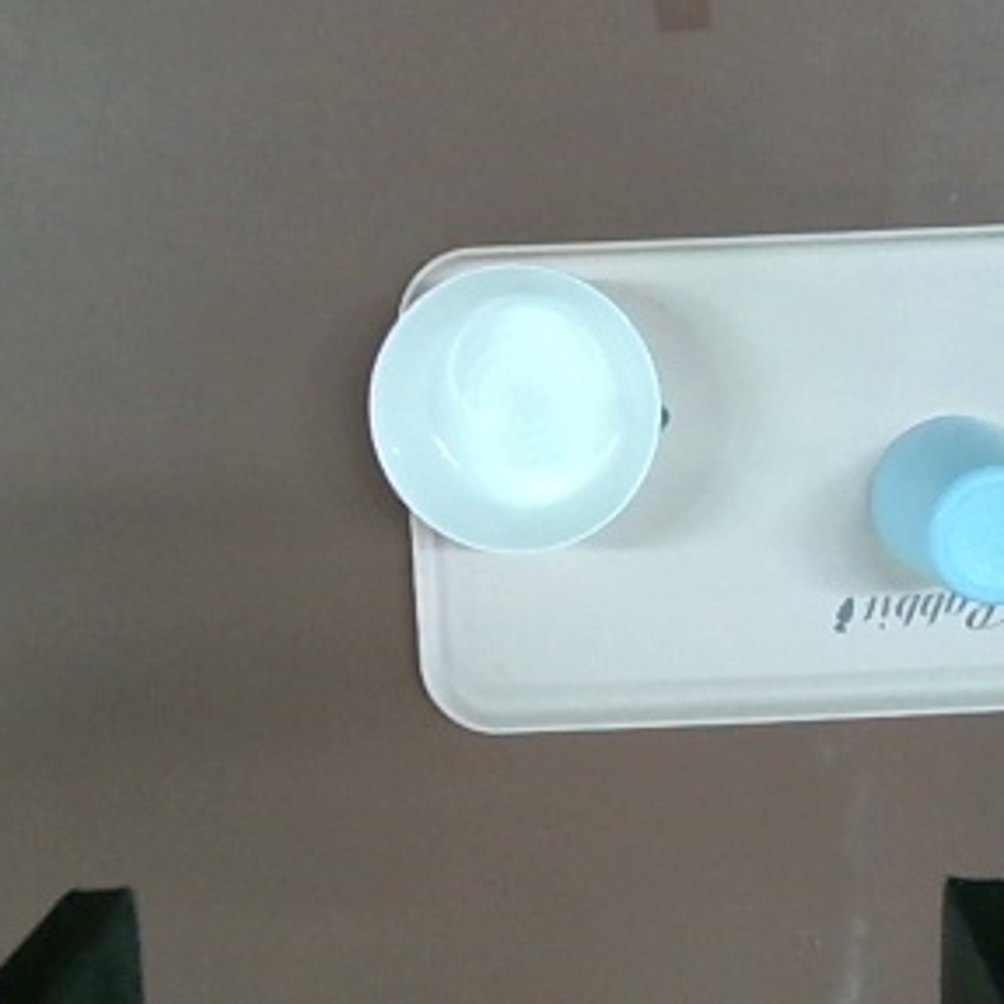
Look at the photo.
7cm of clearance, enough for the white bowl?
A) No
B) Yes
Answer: A)
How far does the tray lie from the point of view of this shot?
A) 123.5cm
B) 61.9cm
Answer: B)
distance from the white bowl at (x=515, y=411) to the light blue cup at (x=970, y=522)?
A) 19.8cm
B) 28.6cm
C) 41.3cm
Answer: A)
